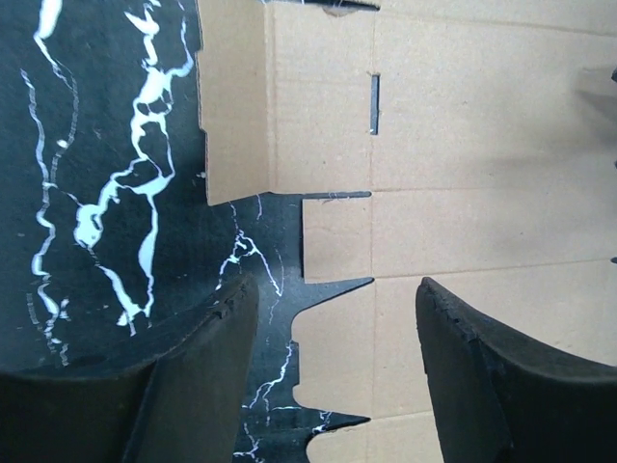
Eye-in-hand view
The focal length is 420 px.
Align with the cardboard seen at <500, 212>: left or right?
Right!

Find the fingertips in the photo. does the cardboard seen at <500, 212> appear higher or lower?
The cardboard seen at <500, 212> is higher in the photo.

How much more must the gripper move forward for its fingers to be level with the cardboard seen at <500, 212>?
Something like 8.9 cm.

